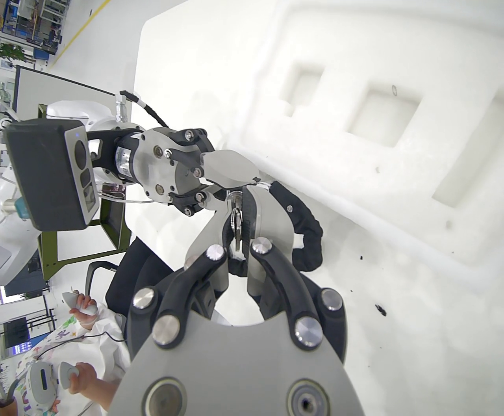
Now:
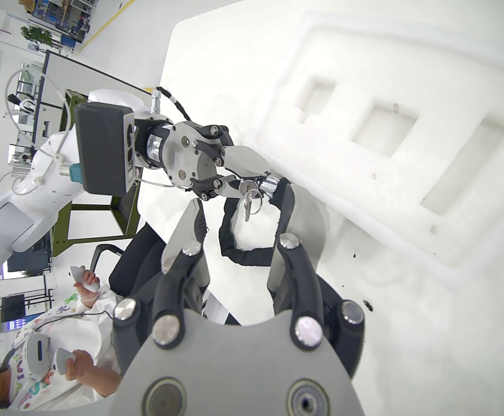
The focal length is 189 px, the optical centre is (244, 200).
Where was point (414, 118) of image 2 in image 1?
[417, 101]
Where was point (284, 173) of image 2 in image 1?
[276, 175]
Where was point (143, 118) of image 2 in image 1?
[108, 129]
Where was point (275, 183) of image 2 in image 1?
[266, 189]
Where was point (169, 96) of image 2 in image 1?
[136, 100]
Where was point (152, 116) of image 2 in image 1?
[118, 125]
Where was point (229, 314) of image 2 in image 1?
hidden
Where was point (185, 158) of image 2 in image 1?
[160, 171]
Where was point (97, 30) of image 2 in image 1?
[69, 40]
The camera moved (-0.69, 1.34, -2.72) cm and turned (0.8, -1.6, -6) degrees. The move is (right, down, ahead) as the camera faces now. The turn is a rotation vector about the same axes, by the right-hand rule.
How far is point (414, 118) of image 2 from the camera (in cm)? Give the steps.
Match in image 1: (417, 101)
Lens distortion: too large to triangulate
Estimated depth ≈ 17.5 cm
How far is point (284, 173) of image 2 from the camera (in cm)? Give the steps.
Match in image 1: (276, 175)
Lens distortion: small
Corrected for the turn = (276, 175) rotated by (-0.8, 1.6, 6) degrees = (284, 181)
Shift in y = 181 - 173 = 8 px, too small to triangulate
Estimated depth ≈ 25.9 cm
